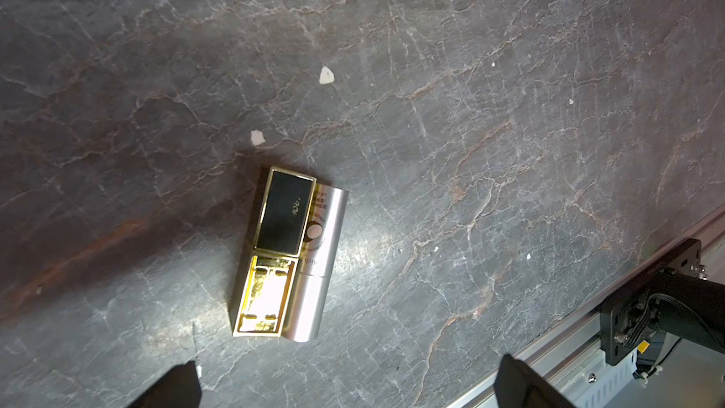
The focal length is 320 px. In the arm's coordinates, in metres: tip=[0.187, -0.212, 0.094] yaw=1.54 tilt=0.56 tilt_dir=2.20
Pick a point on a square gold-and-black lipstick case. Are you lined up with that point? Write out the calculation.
Square gold-and-black lipstick case: at (265, 276)
Where the gripper would land: (289, 293)
Error right in the image: about -0.011 m
Error up in the image: about 0.010 m
Image right, in the arm's axes = (cos(yaw), sin(yaw)) = (cos(1.54), sin(1.54)) = (0.031, 1.000)
Image up, in the arm's axes = (-sin(yaw), cos(yaw)) = (-1.000, 0.031)
Move = error right * image right + error up * image up = -0.011 * (0.031, 1.000) + 0.010 * (-1.000, 0.031) = (-0.010, -0.011) m
Target = tip + move = (0.187, -0.212) + (-0.010, -0.011) = (0.177, -0.223) m
Length of the move = sqrt((-0.010)^2 + (-0.011)^2) = 0.015 m
Lined up (within 0.02 m)? 0.015 < 0.02, so yes
